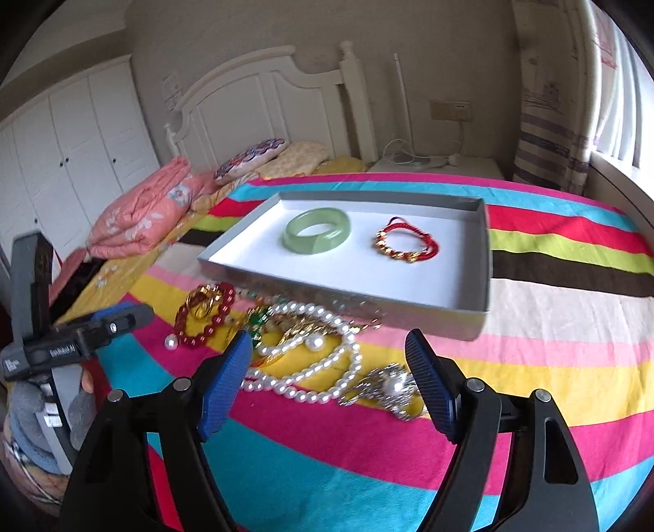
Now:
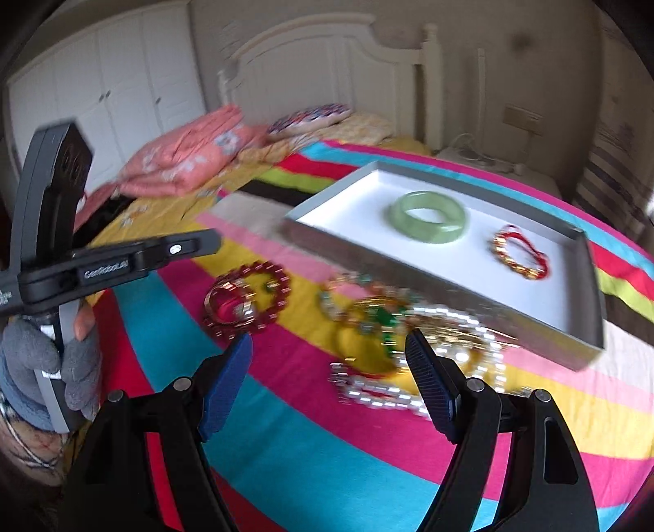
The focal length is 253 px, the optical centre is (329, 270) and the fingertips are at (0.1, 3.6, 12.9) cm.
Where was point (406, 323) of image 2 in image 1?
[273, 321]
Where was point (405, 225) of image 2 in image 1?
[291, 243]
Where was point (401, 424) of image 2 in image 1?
[267, 402]
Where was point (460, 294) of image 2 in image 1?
[321, 292]
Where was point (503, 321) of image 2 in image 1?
[367, 307]
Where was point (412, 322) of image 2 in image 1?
[277, 320]
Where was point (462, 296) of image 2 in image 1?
[318, 292]
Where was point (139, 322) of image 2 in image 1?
[118, 371]
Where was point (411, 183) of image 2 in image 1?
[312, 204]
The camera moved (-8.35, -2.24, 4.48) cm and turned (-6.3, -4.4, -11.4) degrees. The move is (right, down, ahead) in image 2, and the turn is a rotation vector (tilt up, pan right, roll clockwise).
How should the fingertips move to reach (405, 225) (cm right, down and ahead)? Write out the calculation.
Same point in image 1: (291, 243)
Lens distortion: small
With the camera's turn undone = (291, 243) rotated by (6.3, 4.4, 11.4) degrees = (319, 210)
Parallax in x = 319 - 405 = -86 px
Pixels from centre = 319 - 329 = -10 px
Depth = (focal length × move right - pixels from centre × move ahead) / parallax = (253 × (-8.35) - (-10) × 4.48) / (-86) = (-2112.55 - (-44.8)) / (-86) = -2067.75 / (-86) = 24.0 cm
Right of the camera ≈ 7.6 cm
Down from the camera ≈ -4.5 cm
From the fingertips = (right, down, depth) - fingertips = (7.6, -4.5, 24.0) - (0.1, 3.6, 12.9) = (7.5, -8.1, 11.1) cm
Between the fingers? no
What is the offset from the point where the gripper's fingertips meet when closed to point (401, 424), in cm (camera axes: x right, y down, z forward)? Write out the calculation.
Same point in image 1: (267, 402)
Lens distortion: too large to triangulate
Estimated depth ≈ 11.9 cm
Right of the camera ≈ 4.0 cm
Down from the camera ≈ 8.7 cm
From the fingertips = (right, down, depth) - fingertips = (4.0, 8.7, 11.9) - (0.1, 3.6, 12.9) = (3.9, 5.1, -1.0) cm
Between the fingers? no
